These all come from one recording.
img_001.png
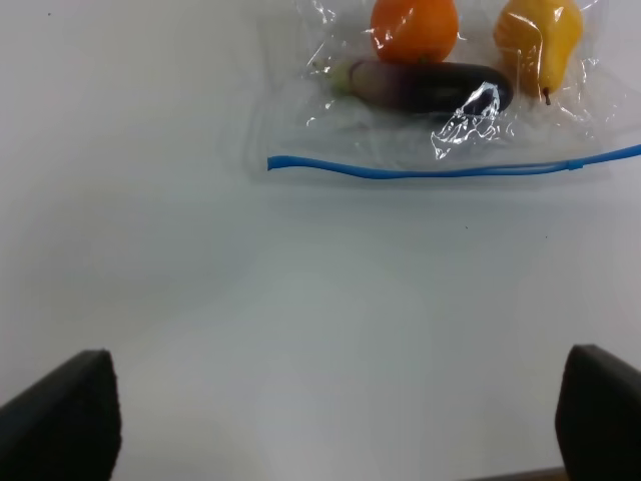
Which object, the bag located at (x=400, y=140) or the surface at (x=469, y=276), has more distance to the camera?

Looks like the bag located at (x=400, y=140).

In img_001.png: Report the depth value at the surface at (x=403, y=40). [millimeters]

Roughly 548 mm from the viewpoint.

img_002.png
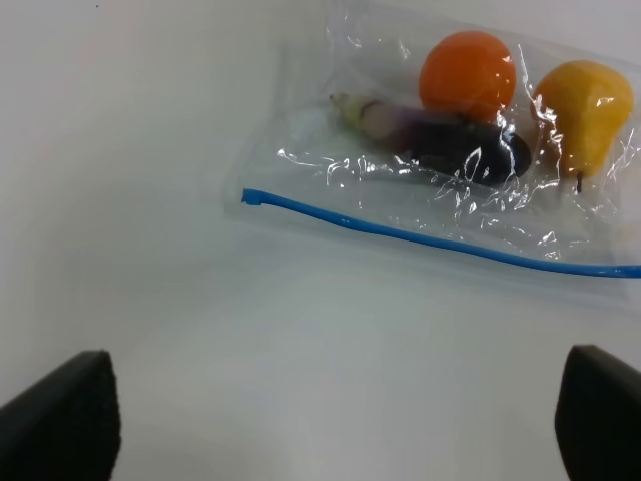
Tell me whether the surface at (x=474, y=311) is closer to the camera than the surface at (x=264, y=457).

nope

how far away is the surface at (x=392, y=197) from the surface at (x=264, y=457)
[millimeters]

Roughly 230 mm in a straight line.

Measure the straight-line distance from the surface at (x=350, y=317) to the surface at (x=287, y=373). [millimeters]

approx 61 mm

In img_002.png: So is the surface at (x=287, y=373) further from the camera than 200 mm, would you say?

yep

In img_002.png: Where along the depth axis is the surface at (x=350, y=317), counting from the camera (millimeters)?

Roughly 434 mm from the viewpoint.

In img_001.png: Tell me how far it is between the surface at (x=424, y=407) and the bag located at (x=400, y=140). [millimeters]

I get 246 mm.

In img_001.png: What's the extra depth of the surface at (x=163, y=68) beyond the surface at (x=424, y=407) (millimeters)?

207 mm more distance.

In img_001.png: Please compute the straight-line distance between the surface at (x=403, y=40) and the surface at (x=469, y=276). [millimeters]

Looks like 228 mm.

